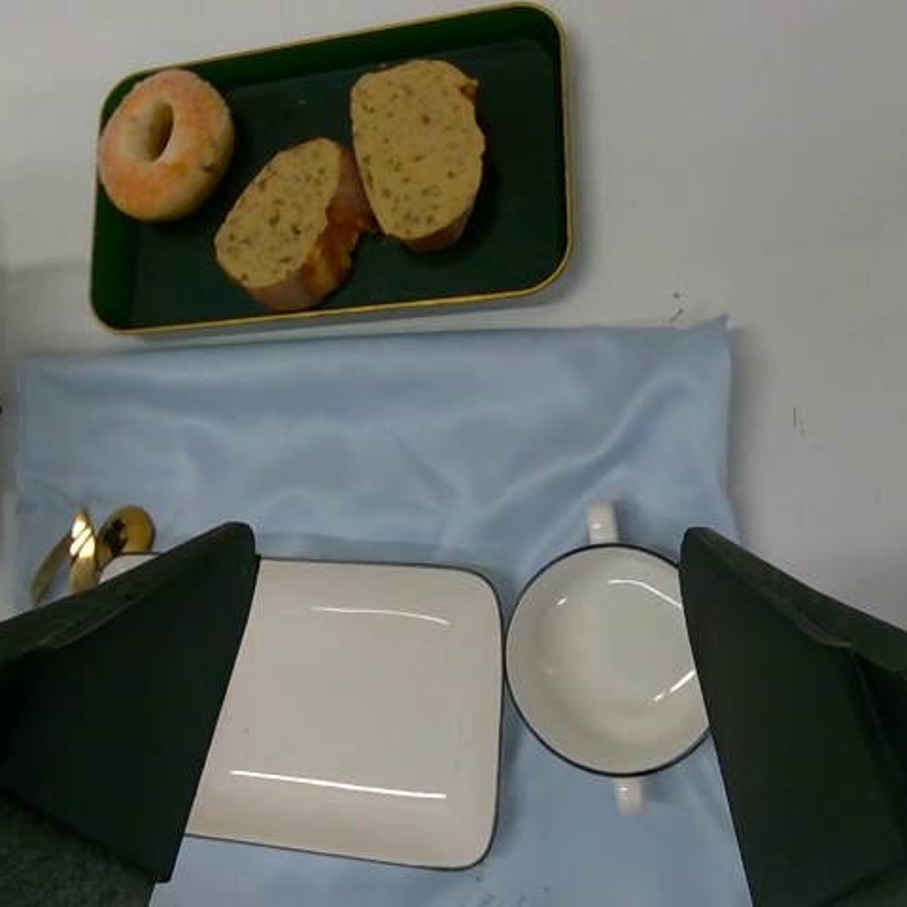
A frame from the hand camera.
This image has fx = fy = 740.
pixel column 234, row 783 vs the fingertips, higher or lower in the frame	Lower.
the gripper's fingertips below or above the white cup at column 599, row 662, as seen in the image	Above.
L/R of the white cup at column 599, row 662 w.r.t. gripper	Right.
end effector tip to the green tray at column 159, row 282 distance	42.1 centimetres.
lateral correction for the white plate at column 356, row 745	Left.
